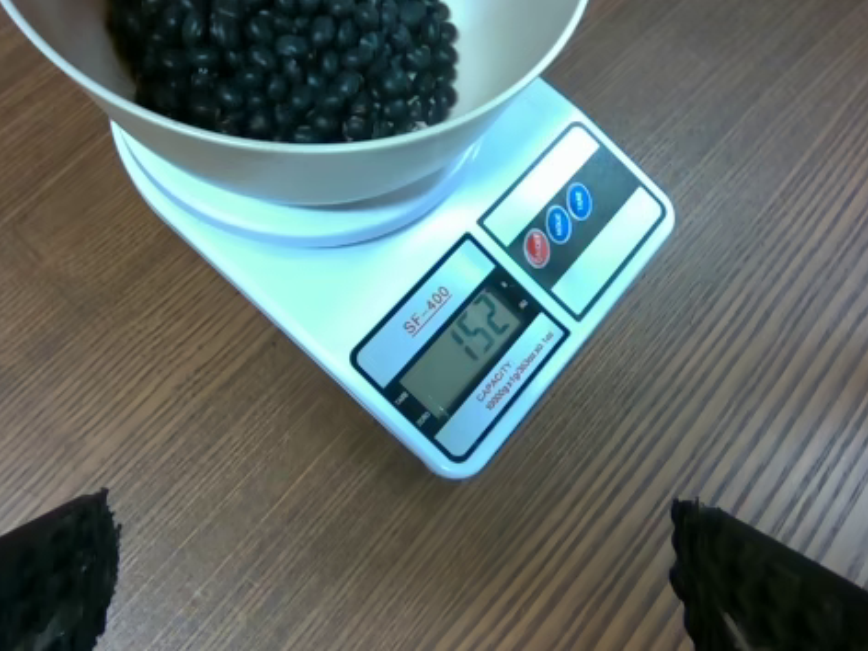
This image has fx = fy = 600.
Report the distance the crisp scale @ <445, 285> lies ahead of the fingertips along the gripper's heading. roughly 13.5cm
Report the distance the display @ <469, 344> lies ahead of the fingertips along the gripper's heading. roughly 12.4cm
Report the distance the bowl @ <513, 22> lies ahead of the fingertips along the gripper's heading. roughly 15.9cm
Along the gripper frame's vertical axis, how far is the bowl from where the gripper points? up: 7.4cm
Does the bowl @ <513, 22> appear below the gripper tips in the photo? no
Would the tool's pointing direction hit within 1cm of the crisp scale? no
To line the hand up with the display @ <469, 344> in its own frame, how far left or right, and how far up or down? right: 2.3cm, down: 3.3cm
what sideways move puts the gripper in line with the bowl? right: 3.7cm
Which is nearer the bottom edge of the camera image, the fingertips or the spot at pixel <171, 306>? the fingertips
